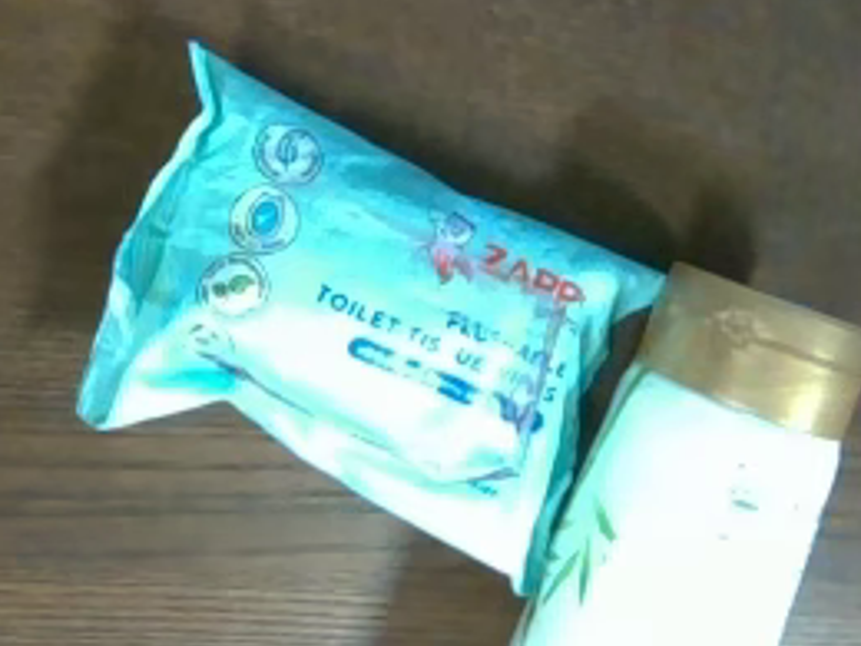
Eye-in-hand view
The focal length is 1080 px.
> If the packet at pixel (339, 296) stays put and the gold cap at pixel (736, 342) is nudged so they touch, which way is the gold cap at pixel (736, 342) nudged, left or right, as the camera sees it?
Left.
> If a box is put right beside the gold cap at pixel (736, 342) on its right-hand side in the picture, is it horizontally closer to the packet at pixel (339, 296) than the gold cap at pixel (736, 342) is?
No.
